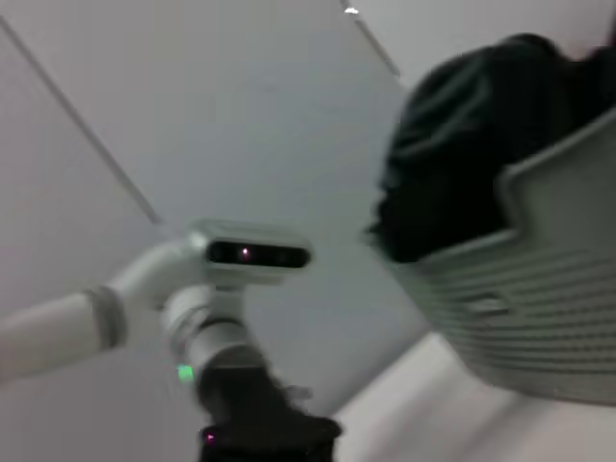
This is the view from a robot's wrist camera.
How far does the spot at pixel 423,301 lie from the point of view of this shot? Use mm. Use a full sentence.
From where the picture was taken, the spot at pixel 423,301 is about 564 mm away.

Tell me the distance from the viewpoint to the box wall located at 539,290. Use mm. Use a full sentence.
From the viewpoint of this photo, the box wall located at 539,290 is 394 mm away.

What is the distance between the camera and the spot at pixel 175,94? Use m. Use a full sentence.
The camera is separated from the spot at pixel 175,94 by 0.765 m.

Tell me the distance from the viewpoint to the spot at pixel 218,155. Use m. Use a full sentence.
In this image, the depth of the spot at pixel 218,155 is roughly 0.771 m.

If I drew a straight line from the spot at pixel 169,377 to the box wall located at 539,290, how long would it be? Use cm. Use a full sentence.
The Euclidean distance from the spot at pixel 169,377 to the box wall located at 539,290 measures 49.6 cm.

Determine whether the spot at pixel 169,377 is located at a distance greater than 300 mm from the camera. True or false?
True.

